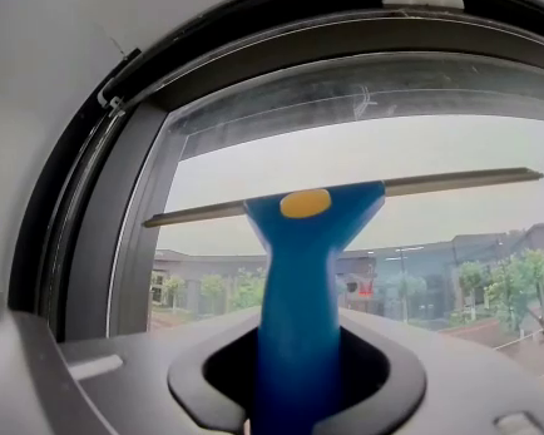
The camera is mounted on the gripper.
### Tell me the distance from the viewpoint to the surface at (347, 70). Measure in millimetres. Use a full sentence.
From the viewpoint of this photo, the surface at (347, 70) is 182 mm away.

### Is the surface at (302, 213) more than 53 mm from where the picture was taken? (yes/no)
Yes.

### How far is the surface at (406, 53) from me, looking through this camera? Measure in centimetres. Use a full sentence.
The distance between the lens and the surface at (406, 53) is 15.4 cm.

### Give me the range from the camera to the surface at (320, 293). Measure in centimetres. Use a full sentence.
Looking through the camera, the surface at (320, 293) is about 7.3 cm away.

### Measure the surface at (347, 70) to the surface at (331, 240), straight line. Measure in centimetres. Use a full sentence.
The segment joining the surface at (347, 70) and the surface at (331, 240) has a length of 22.1 cm.

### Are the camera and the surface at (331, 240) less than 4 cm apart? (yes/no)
No.

